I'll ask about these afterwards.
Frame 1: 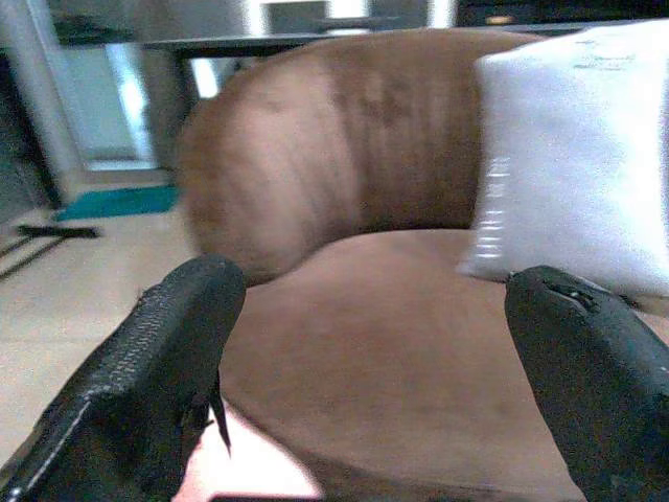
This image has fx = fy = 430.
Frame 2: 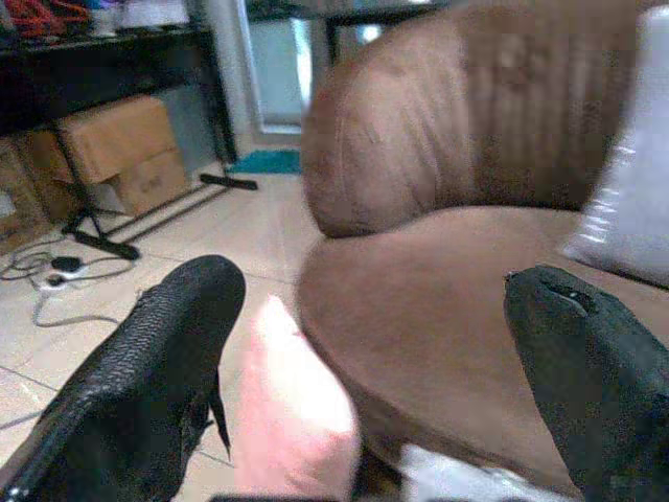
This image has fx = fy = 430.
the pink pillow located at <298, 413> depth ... 49.3 centimeters
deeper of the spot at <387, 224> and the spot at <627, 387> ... the spot at <387, 224>
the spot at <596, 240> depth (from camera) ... 55.0 centimeters
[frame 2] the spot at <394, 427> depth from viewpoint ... 49.0 centimeters
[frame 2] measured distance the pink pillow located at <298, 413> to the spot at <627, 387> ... 47.0 centimeters
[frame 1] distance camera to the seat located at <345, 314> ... 56.6 centimeters
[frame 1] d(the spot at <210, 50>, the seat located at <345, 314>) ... 71.6 centimeters
